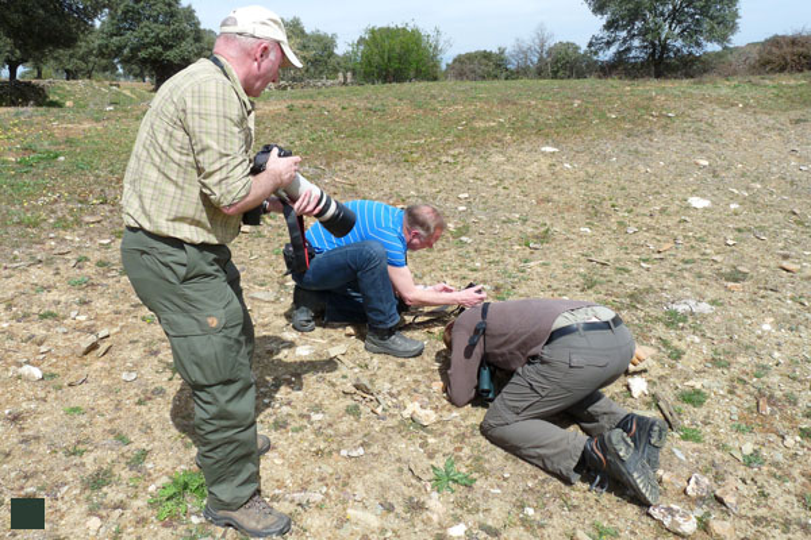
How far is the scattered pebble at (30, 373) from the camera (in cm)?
324.2
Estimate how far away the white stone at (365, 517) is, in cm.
241.0
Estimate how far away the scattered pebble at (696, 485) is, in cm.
260.9
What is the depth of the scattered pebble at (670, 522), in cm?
242.2
